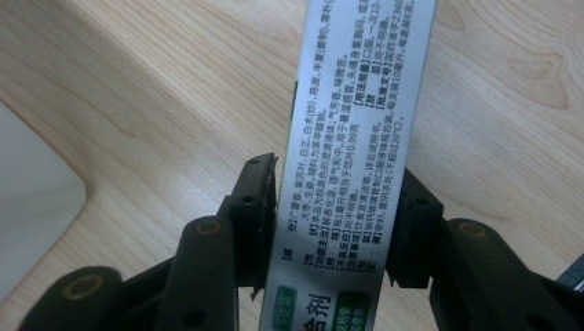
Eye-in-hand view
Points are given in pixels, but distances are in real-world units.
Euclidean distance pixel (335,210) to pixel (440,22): 12.8 centimeters
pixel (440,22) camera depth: 15.0 centimeters
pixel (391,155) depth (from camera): 7.5 centimeters
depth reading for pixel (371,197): 7.6 centimeters
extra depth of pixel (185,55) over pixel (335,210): 8.0 centimeters
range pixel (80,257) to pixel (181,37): 13.6 centimeters
